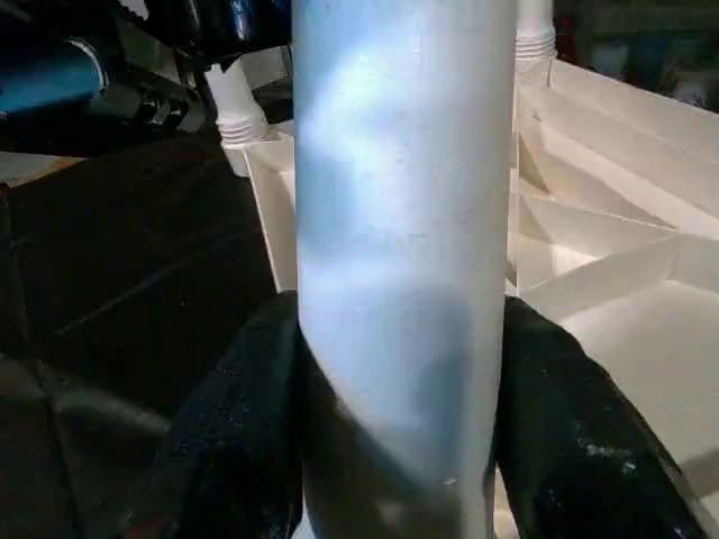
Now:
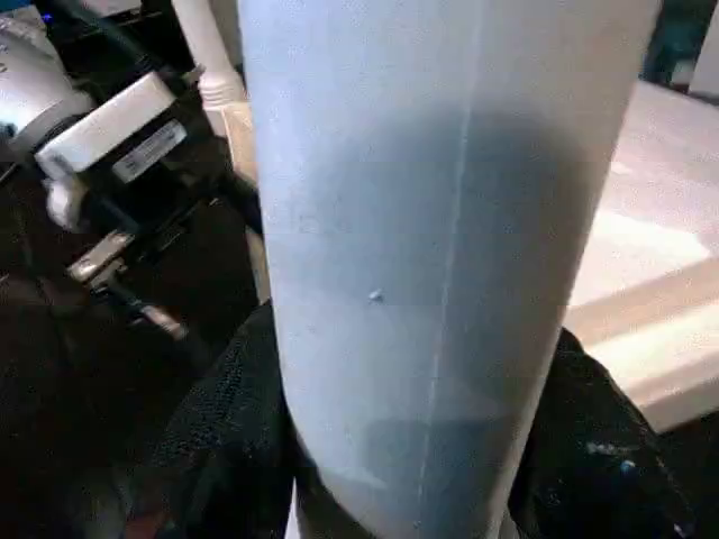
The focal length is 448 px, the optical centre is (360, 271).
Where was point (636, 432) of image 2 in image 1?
on the gripper
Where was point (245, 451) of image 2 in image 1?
on the gripper
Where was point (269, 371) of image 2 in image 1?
on the gripper
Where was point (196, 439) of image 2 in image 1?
on the gripper
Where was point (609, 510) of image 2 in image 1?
on the gripper
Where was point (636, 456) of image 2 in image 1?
on the gripper
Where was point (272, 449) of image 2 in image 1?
on the gripper
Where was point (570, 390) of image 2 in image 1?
on the gripper
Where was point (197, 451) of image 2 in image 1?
on the gripper
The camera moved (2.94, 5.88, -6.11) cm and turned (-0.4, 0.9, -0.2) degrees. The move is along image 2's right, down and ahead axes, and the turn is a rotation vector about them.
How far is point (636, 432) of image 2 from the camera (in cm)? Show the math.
In image 1: it moves with the camera, so can't triangulate
Depth by eye ≈ 6.3 cm
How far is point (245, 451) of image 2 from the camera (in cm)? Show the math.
In image 1: it moves with the camera, so can't triangulate
Depth by eye ≈ 6.5 cm
